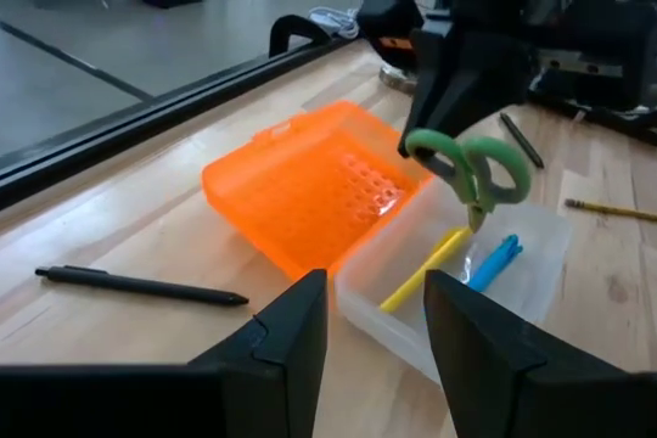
Q: From the camera's view, to which side is the green-handled scissors displaced from the gripper, right or left?
A: right
Q: If this photo were printed on thin paper and viewed from the printed side, on which side would the green-handled scissors be: right or left?
A: right
Q: Consider two claims. First: the orange lid is farther from the lens than the green-handled scissors. Second: the green-handled scissors is farther from the lens than the orange lid. Which one is wrong, the second claim or the first claim?
A: the second claim
Q: Suppose a grasp at the current spot misses the orange lid. Seen from the camera, which side of the orange lid did the empty grasp land on, left or right?
A: right
Q: If a second camera were placed far out along the first camera's view direction, facing back at it, which object would it see as more distant, the green-handled scissors or the orange lid?
A: the green-handled scissors
Q: Suppose the picture is rotated 360 degrees. Which side of the gripper would the orange lid then be on, left or right?
A: left
